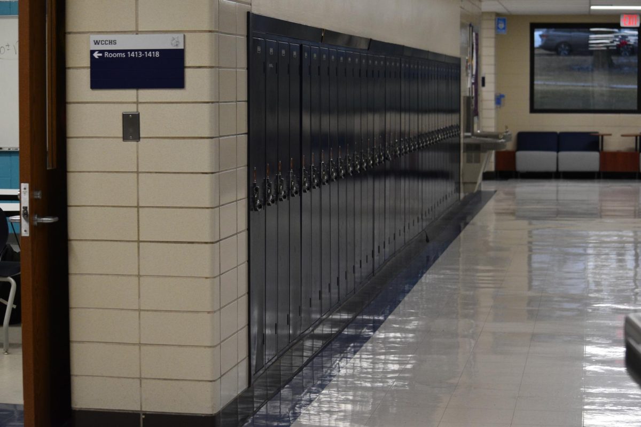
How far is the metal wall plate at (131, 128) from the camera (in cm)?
396.3
